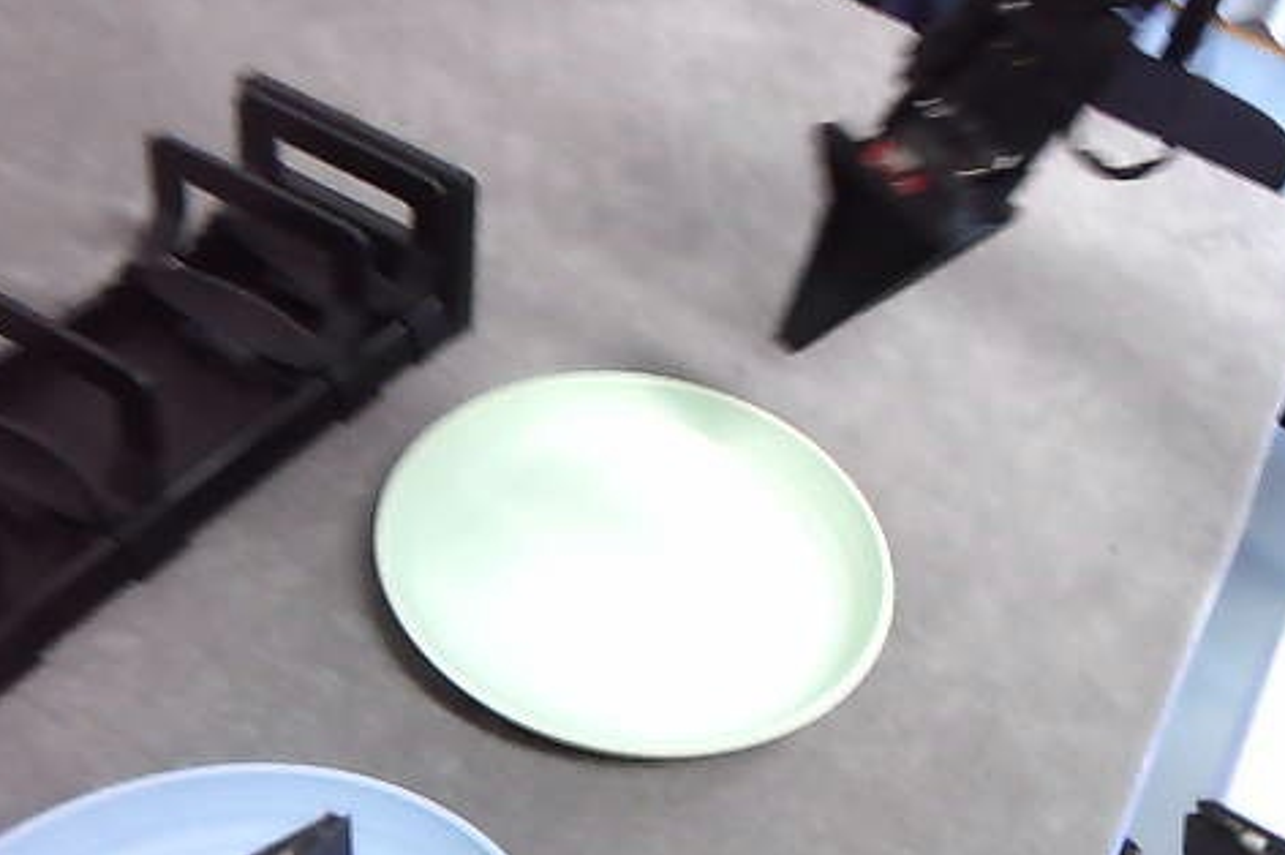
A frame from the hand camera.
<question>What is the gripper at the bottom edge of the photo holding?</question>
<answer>Nothing that can be seen.</answer>
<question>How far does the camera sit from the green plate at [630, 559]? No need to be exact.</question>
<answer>51 cm.</answer>
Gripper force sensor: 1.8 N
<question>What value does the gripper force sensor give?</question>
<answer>1.8 N</answer>
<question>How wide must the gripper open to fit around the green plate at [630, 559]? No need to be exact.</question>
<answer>21 cm.</answer>
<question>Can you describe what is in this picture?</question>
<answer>A pale green plate lies on a grey surface, with part of a light blue round dish at the bottom edge. A black slotted rack stands on the left. A black robot arm with a pointed tip reaches in from the upper right.</answer>
